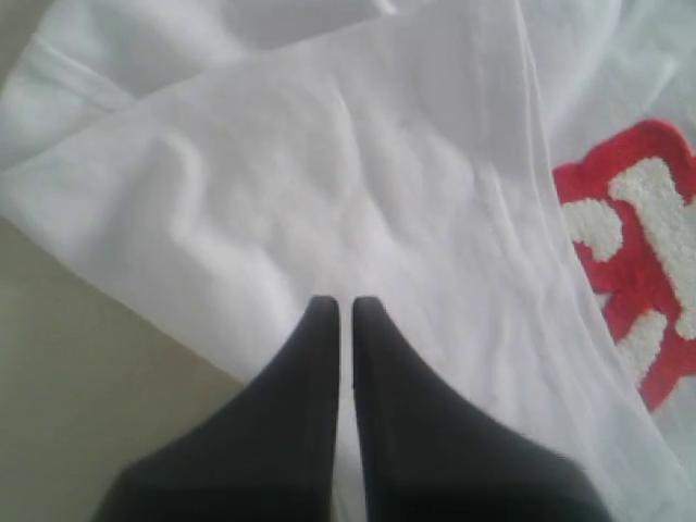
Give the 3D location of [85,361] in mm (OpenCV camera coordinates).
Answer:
(-79, 38, 164)

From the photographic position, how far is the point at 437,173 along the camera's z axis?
0.603 feet

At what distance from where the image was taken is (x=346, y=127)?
0.588 ft

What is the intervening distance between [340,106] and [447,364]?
0.093 metres

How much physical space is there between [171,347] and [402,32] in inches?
5.09

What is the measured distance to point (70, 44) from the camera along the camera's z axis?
16.5 cm

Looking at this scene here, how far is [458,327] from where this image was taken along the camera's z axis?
0.586 feet

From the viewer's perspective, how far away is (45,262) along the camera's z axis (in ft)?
0.533

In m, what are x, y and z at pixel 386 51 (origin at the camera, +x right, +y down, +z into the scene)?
(0.014, -0.063, 0.184)

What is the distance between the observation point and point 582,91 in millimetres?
197

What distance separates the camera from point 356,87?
0.596ft

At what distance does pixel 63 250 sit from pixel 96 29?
0.224ft

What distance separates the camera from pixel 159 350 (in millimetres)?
167

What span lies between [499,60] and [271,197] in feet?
0.306

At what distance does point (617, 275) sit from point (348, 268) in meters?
0.094

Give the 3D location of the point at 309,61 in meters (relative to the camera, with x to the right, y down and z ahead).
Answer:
(-0.012, -0.058, 0.179)

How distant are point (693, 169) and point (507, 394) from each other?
0.354 feet

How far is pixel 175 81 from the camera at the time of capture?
171mm
